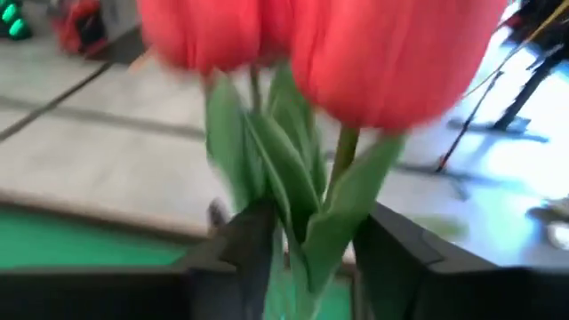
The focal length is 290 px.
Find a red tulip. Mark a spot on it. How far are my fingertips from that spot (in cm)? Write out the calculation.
Where the fingertips would meet: at (311, 207), depth ≈ 10.9 cm
Red tulip: at (388, 53), depth ≈ 6.0 cm
Forward = object depth - fingertip depth = 6.0 - 10.9 = -4.9 cm
Right of the fingertips ≈ 1.1 cm
Down from the fingertips ≈ -4.1 cm
Straight-line distance = √(forward² + right² + down²) = √((-4.9)² + 1.1² + (-4.1)²) = 6.5 cm
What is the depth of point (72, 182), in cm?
141.3
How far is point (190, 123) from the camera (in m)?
1.90
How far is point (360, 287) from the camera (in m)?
0.35
